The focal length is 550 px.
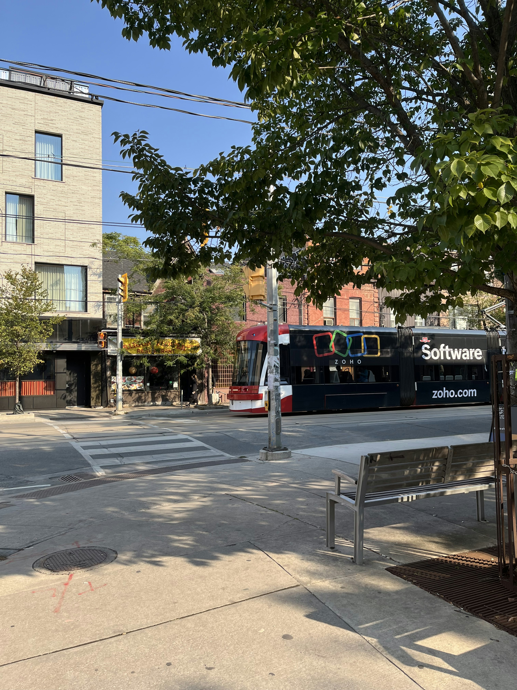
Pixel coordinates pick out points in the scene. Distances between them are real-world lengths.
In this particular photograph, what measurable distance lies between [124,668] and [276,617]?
3.64 ft

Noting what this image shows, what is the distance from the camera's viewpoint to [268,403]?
40.9 feet

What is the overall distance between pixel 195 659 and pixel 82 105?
30.2 meters

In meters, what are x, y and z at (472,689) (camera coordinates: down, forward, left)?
(1.89, 3.02, -1.17)

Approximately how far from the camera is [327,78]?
28.5ft

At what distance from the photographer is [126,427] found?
18.2 metres

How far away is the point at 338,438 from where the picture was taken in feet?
47.4

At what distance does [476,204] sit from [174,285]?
24.5m

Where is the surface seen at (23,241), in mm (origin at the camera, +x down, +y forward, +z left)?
(-5037, 26859, 11499)

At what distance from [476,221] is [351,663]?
9.38 ft

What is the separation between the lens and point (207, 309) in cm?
2817

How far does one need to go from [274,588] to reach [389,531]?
194 cm

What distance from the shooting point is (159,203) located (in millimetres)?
7480

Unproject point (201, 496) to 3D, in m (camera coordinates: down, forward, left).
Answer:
(2.12, 7.71, 0.80)

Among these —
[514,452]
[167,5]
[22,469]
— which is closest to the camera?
[514,452]

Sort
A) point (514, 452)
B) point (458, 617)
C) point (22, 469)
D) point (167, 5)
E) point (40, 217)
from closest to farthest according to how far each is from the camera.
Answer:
point (458, 617) < point (514, 452) < point (167, 5) < point (22, 469) < point (40, 217)

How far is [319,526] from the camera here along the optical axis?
239 inches

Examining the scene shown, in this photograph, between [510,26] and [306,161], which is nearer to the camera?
[510,26]

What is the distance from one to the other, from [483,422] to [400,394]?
6.22 meters

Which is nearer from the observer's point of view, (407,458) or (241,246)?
(407,458)

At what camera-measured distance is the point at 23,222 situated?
26969 mm

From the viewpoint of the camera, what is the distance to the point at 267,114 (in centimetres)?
932
